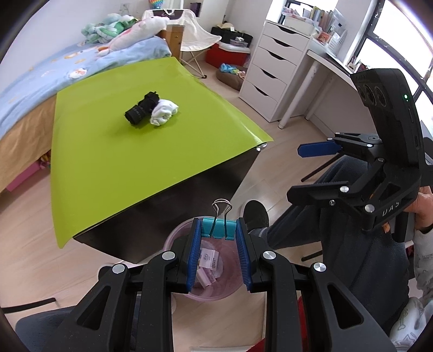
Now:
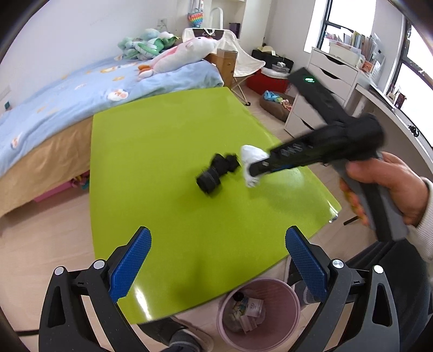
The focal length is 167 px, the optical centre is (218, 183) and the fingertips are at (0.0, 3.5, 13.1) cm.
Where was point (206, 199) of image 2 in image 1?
[135, 130]
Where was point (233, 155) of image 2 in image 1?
[154, 92]
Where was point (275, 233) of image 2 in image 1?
[195, 152]
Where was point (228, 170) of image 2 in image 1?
[152, 107]
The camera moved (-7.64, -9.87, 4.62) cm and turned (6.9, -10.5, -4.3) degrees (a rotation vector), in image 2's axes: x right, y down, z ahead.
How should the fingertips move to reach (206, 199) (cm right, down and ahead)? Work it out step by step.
Same point in image 1: (135, 130)
Lens distortion: too large to triangulate
Depth by eye ~ 26.9 cm
Right of the camera = (x - centre x) * depth / focal length = (206 - 218) * 26.9 / 167 = -1.9 cm
Down from the camera = (y - centre y) * depth / focal length = (199 - 183) * 26.9 / 167 = 2.6 cm
Offset = (right, down, depth) - fingertips = (-1.9, 2.6, 26.9) - (0.0, 3.5, 13.1) = (-1.9, -0.9, 13.8) cm
Between the fingers? no
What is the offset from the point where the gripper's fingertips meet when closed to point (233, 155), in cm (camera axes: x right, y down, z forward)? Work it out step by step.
Same point in image 1: (154, 92)
Lens distortion: too large to triangulate
Depth by eye ~ 27.5 cm
Right of the camera = (x - centre x) * depth / focal length = (233 - 218) * 27.5 / 167 = 2.5 cm
Down from the camera = (y - centre y) * depth / focal length = (155 - 183) * 27.5 / 167 = -4.6 cm
Offset = (right, down, depth) - fingertips = (2.5, -4.6, 27.5) - (0.0, 3.5, 13.1) = (2.5, -8.1, 14.4) cm
Between the fingers? no
